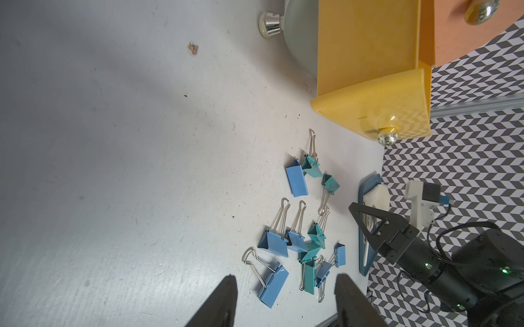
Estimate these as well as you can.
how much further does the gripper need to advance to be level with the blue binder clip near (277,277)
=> 11.8 cm from the fingertips.
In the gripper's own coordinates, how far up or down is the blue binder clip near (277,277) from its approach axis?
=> Shift 16.4 cm down.
